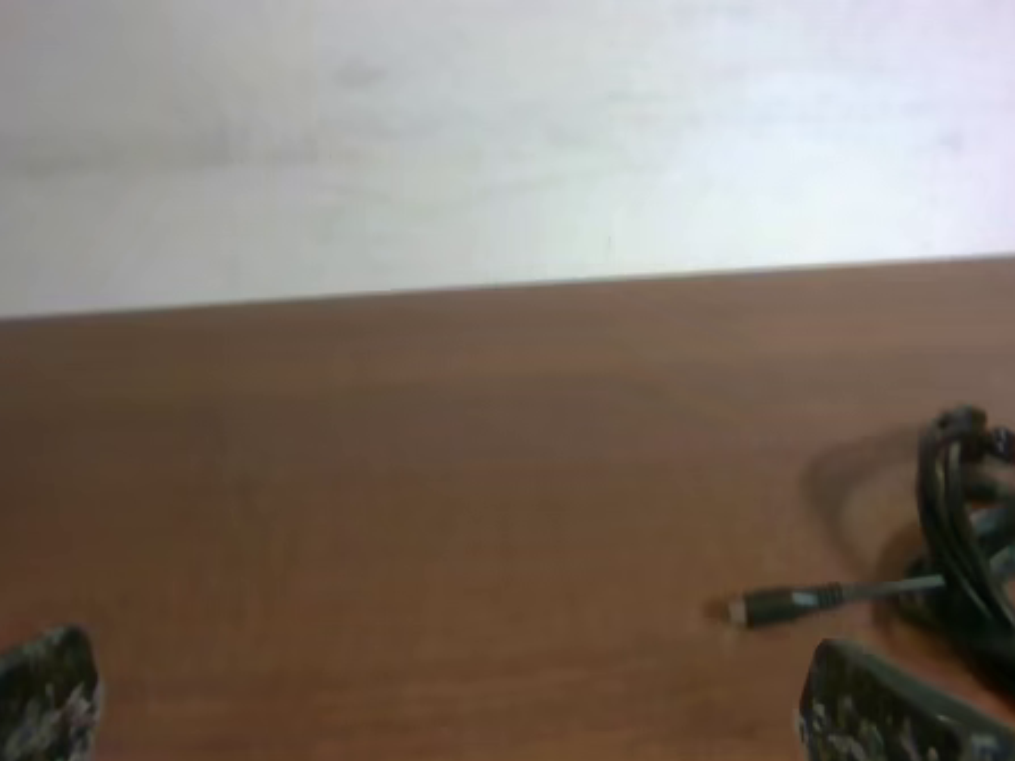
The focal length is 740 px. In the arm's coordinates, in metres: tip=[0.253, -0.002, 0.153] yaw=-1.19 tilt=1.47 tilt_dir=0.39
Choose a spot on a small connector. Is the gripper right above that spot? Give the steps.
Small connector: pixel (768, 605)
Going straight down, the gripper lands: below the image
Offset right in the image ~ 0.114 m
Offset up in the image ~ 0.154 m
Image right, in the arm's axes = (cos(yaw), sin(yaw)) = (cos(-1.19), sin(-1.19)) = (0.372, -0.928)
Image up, in the arm's axes = (-sin(yaw), cos(yaw)) = (0.928, 0.372)
Move = offset right * image right + offset up * image up = 0.114 * (0.372, -0.928) + 0.154 * (0.928, 0.372) = (0.185, -0.049) m
Target = tip + move = (0.253, -0.002) + (0.185, -0.049) = (0.438, -0.051) m
Distance to move = sqrt(0.185**2 + (-0.049)**2) = 0.191 m
Lined up (within 0.02 m)? 0.191 >= 0.02, so no
